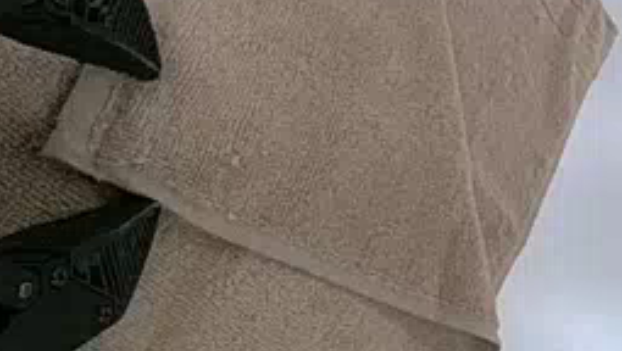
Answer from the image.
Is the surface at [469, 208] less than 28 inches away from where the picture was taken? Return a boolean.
True
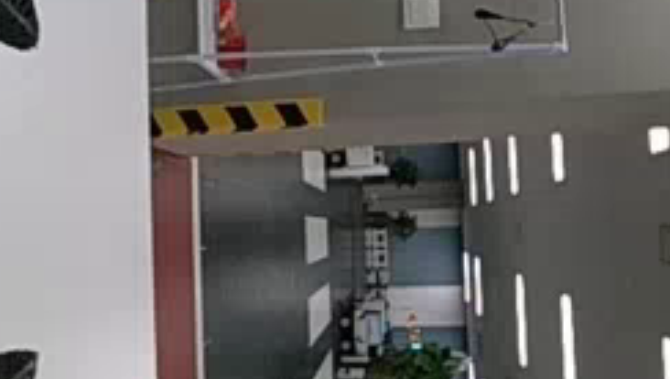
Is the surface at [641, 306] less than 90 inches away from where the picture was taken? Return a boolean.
False
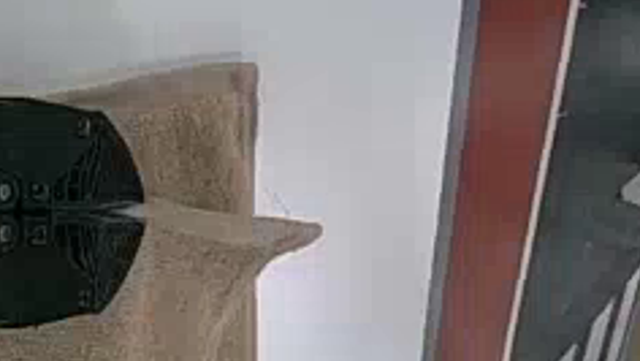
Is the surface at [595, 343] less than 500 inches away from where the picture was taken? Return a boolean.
True
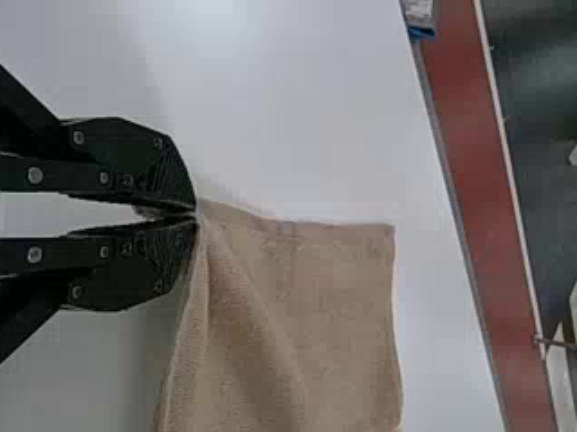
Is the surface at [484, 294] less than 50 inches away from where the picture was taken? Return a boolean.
False
